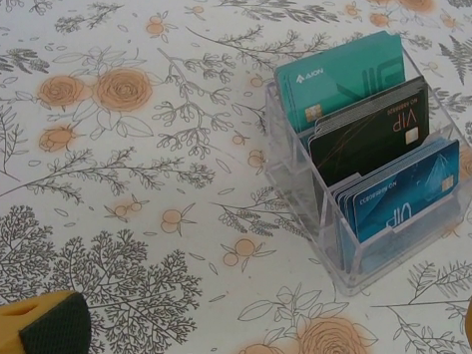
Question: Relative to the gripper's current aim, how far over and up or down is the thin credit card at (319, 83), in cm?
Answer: right by 2.6 cm, up by 1.6 cm

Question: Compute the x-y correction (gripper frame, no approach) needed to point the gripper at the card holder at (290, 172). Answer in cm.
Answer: right by 1.0 cm, down by 3.2 cm

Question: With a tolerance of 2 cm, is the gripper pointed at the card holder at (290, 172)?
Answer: no

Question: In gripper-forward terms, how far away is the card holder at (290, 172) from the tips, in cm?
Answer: 13.6 cm

